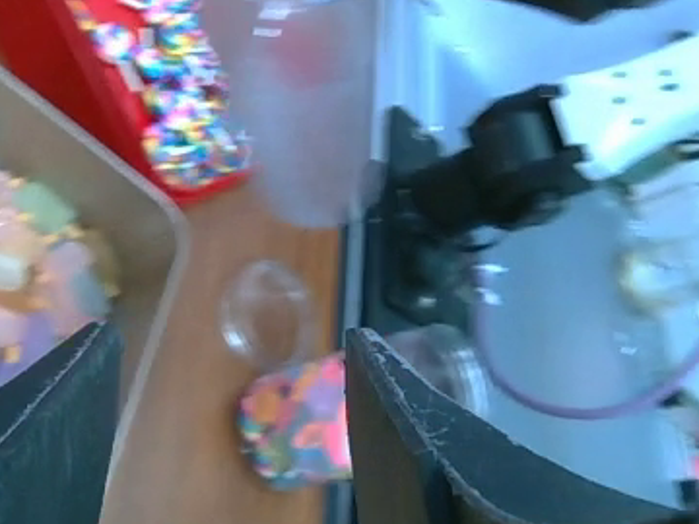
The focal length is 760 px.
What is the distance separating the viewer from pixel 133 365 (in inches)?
12.80

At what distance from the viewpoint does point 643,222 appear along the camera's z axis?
3.373ft

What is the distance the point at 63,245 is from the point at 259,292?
5.57 inches

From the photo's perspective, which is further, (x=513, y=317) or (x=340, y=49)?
(x=513, y=317)

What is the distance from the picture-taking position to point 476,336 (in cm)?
63.9

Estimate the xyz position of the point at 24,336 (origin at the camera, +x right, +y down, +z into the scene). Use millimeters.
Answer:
(-141, 33, 317)

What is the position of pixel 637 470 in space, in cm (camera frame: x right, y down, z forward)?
(29.3, 21.3, 82.1)

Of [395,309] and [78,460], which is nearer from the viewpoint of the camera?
[78,460]

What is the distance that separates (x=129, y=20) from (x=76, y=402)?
0.383 metres

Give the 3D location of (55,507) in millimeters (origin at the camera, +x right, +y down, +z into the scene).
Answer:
(-38, 32, 97)

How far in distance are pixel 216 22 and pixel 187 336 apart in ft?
0.823

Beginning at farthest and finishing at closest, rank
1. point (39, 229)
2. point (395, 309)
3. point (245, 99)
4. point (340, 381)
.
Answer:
point (395, 309)
point (340, 381)
point (39, 229)
point (245, 99)

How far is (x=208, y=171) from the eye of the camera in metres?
0.441

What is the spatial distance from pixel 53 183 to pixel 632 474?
678 millimetres

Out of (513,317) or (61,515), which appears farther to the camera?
(513,317)

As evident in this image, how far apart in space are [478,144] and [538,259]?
289 millimetres

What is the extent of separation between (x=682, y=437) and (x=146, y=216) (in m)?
0.828

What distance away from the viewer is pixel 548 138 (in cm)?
51.8

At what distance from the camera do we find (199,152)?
0.430m

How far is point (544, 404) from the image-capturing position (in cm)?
69.9

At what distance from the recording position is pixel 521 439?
648mm

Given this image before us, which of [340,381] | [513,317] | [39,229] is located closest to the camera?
[39,229]

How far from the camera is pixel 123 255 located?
1.209 ft
